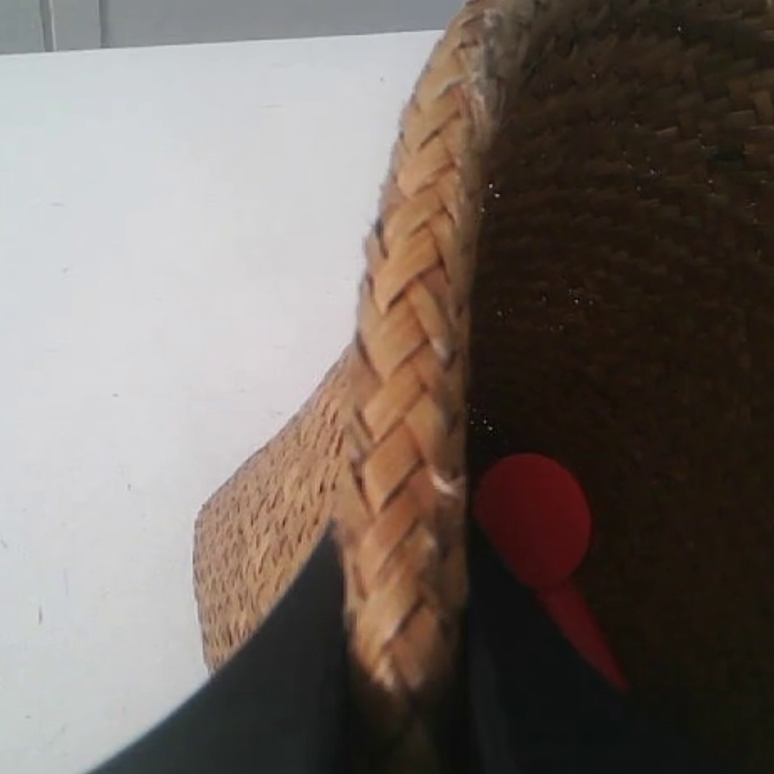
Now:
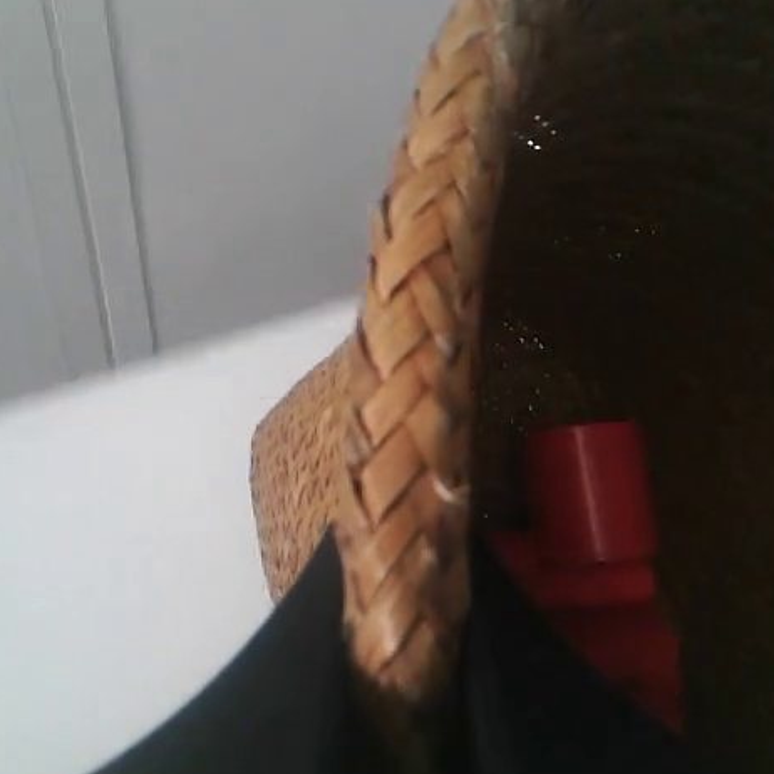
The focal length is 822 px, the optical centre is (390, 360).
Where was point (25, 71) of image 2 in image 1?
out of view
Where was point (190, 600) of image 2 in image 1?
[100, 365]
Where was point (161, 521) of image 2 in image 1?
[74, 269]
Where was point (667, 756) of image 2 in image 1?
on the gripper
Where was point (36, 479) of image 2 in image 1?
out of view
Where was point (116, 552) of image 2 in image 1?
[11, 293]
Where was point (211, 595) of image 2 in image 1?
[128, 364]
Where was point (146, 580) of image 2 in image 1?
[46, 333]
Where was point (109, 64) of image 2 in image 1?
out of view
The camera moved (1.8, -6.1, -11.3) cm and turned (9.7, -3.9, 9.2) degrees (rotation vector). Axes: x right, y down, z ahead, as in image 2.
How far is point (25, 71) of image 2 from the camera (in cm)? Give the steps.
In image 1: out of view, so can't triangulate
Depth by eye ≈ 72.3 cm
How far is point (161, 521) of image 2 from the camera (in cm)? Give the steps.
In image 1: (74, 269)
Lens distortion: small
Without the rotation = (74, 269) rotated by (-9.7, 3.9, -9.2) degrees = (137, 455)
Shift in y = 455 − 521 = -66 px
Pixels from centre = 455 − 360 = 95 px
Depth = (focal length × move down − pixels from centre × move ahead) / shift = (822 × (-6.1) − 95 × (-11.3)) / (-66) = (-5014.2 − (-1073.5)) / (-66) = -3940.7 / (-66) = 59.7 cm
